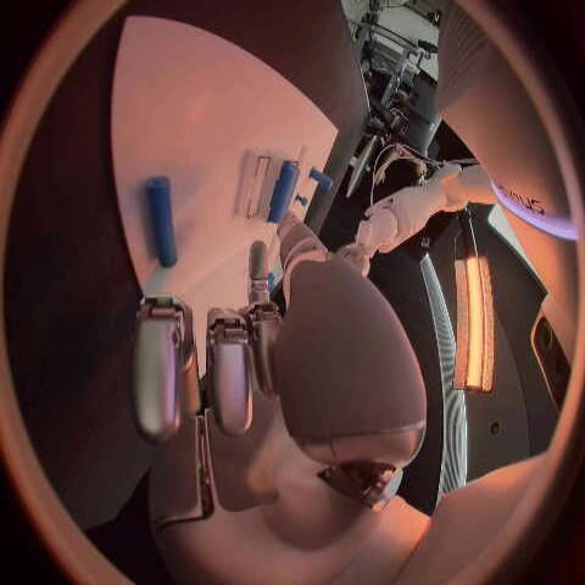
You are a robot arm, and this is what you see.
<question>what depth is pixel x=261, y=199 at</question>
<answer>Somewhere near 0.165 metres.</answer>
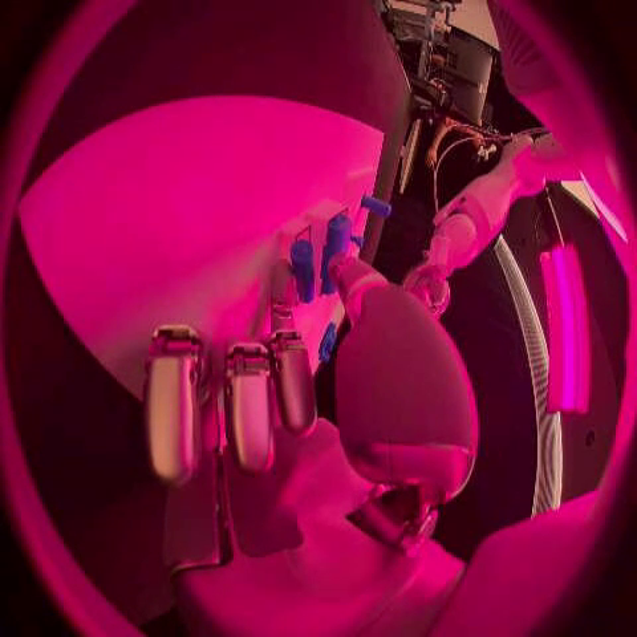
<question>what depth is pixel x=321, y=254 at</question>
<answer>Somewhere near 0.146 metres.</answer>
